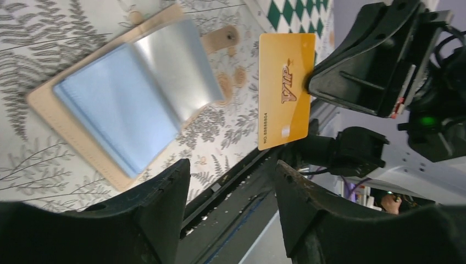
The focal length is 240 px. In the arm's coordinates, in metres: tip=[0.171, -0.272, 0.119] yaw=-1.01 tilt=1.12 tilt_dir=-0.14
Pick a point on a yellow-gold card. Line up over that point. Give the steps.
Yellow-gold card: at (287, 49)
Spot straight below the gripper: (142, 147)
Error right in the picture ≈ 0.047 m
Error up in the picture ≈ 0.077 m
Picture right, in the arm's axes = (cos(yaw), sin(yaw)) = (cos(-1.01), sin(-1.01)) = (0.532, -0.847)
Picture up, in the arm's axes = (-sin(yaw), cos(yaw)) = (0.847, 0.532)
Move = error right × picture right + error up × picture up = 0.047 × (0.532, -0.847) + 0.077 × (0.847, 0.532) = (0.090, 0.001) m
Goal = tip + move = (0.171, -0.272) + (0.090, 0.001) = (0.261, -0.271) m
Length of the move = √(0.090² + 0.001²) = 0.090 m
Lined up before moving (within 0.02 m)? 0.090 ≥ 0.02, so no
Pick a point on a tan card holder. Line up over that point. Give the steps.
Tan card holder: at (222, 38)
Spot straight below the gripper: (142, 147)
Error right in the picture ≈ 0.086 m
Error up in the picture ≈ 0.109 m
Picture right, in the arm's axes = (cos(yaw), sin(yaw)) = (cos(-1.01), sin(-1.01)) = (0.532, -0.847)
Picture up, in the arm's axes = (-sin(yaw), cos(yaw)) = (0.847, 0.532)
Move = error right × picture right + error up × picture up = 0.086 × (0.532, -0.847) + 0.109 × (0.847, 0.532) = (0.138, -0.015) m
Goal = tip + move = (0.171, -0.272) + (0.138, -0.015) = (0.309, -0.287) m
Length of the move = √(0.138² + (-0.015)²) = 0.139 m
Lined up before moving (within 0.02 m)? 0.139 ≥ 0.02, so no
